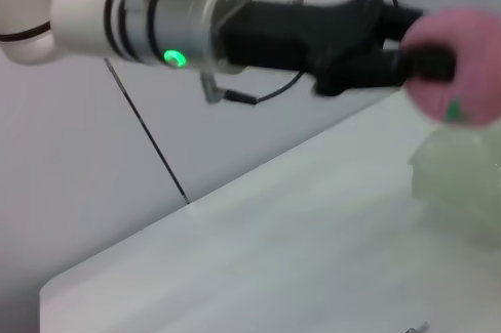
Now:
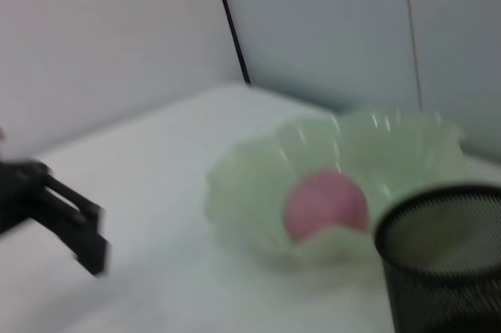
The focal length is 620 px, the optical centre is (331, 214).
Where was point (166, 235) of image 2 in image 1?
[374, 224]
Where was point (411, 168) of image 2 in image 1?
out of view
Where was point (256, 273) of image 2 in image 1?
[465, 248]
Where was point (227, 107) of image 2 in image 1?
[410, 109]
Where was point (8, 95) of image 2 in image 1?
[224, 122]
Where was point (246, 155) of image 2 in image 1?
[443, 142]
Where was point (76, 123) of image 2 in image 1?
[278, 140]
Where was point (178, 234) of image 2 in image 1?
[384, 222]
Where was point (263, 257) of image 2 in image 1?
[470, 234]
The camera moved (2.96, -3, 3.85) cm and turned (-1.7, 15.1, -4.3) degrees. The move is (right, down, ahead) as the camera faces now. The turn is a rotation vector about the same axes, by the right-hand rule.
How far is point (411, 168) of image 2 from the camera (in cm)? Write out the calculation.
Same point in image 1: out of view, so can't triangulate
Depth ≈ 54.5 cm
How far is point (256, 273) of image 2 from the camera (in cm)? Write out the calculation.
Same point in image 1: (465, 248)
Lens distortion: small
With the camera's turn undone = (465, 248) rotated by (1.7, -15.1, 4.3) degrees = (297, 233)
Disparity in x = 297 − 256 = 41 px
Pixels from centre = 297 − 331 = -34 px
Depth = (focal length × move right − pixels from centre × move ahead) ÷ disparity = (620 × 2.96 − (-34) × 3.85) ÷ 41 = (1835.2 − (-130.9)) ÷ 41 = 1966.1 ÷ 41 = 48.0 cm
